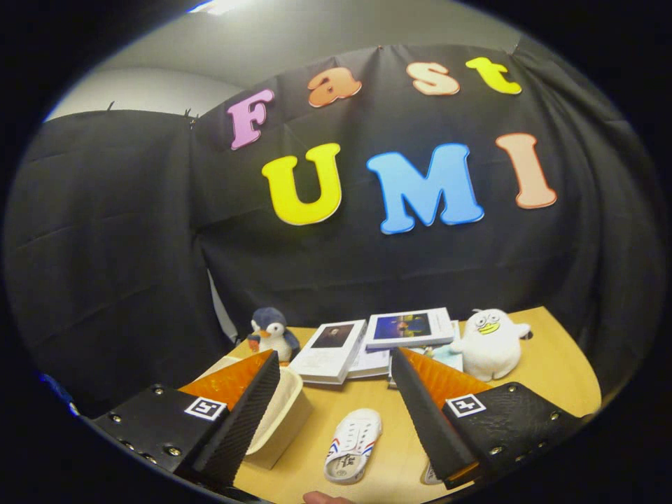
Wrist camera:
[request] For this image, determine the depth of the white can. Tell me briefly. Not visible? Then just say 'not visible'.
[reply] not visible
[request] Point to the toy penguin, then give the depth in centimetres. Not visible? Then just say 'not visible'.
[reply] (271, 332), 58.7cm
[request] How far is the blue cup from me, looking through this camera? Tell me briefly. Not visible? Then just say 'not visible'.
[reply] not visible
